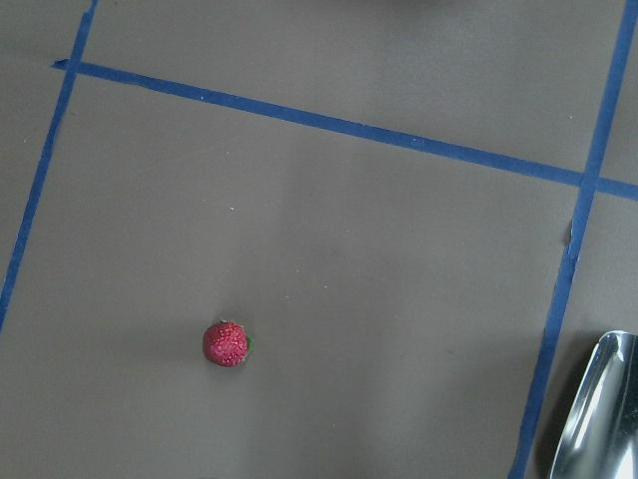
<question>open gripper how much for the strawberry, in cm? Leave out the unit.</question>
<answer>3.2</answer>
